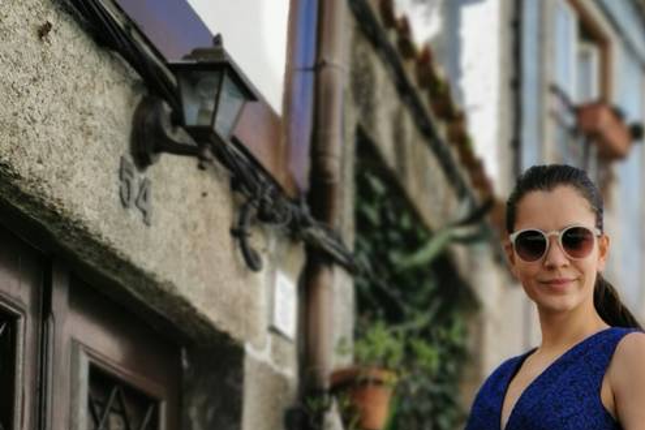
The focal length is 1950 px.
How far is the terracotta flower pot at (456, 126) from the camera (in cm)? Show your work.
Edge pixels: (455, 113), (460, 144)
Physical size ≈ 14.9 cm
Size in the image = sqrt((460 - 455)^2 + (144 - 113)^2) = 31 px
Distance = focal length * physical size / size in the image = 1950 * 14.9 / 31 = 937.3 cm
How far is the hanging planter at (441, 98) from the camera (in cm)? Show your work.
Edge pixels: (437, 80), (448, 121)
Physical size ≈ 19.5 cm
Size in the image = sqrt((448 - 437)^2 + (121 - 80)^2) = 42 px
Distance = focal length * physical size / size in the image = 1950 * 19.5 / 42 = 905.4 cm
